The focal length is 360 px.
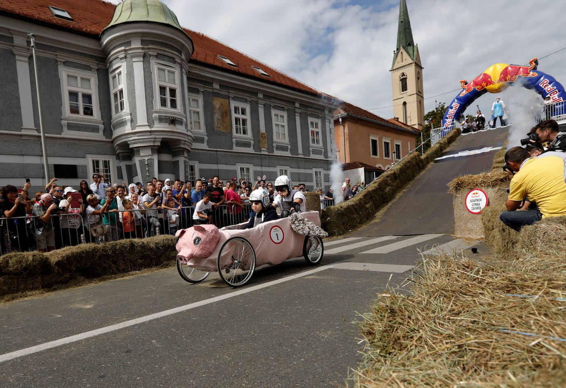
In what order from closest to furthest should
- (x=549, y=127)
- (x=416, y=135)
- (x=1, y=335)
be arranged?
(x=1, y=335) < (x=549, y=127) < (x=416, y=135)

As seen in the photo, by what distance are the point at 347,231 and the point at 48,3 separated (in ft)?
61.0

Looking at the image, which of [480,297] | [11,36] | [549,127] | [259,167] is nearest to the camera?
[480,297]

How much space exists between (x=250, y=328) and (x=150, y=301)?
217 centimetres

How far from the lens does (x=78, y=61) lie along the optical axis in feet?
55.3

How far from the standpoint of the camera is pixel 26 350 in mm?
3561

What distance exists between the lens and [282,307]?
4.42 metres

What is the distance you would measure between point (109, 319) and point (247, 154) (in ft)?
62.4

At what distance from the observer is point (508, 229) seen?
19.3 feet

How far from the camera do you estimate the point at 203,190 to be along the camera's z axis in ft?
37.0

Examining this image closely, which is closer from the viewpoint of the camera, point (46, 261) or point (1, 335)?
point (1, 335)

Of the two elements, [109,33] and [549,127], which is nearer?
[549,127]

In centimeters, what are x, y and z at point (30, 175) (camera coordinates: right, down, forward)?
(-1063, -77, 1500)

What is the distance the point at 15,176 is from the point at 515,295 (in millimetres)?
17662

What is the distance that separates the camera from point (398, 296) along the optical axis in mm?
2232

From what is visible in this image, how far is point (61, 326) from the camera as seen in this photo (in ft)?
14.2

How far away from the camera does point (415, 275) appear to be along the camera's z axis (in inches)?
111

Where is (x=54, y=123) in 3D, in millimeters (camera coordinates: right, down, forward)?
(-10224, -3144, 15969)

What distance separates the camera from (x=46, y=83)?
15820 millimetres

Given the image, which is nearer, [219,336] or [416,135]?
[219,336]

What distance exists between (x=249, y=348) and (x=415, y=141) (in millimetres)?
48634

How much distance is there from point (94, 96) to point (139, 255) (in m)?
12.5

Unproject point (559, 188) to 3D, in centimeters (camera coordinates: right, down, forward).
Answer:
(343, -7, 443)
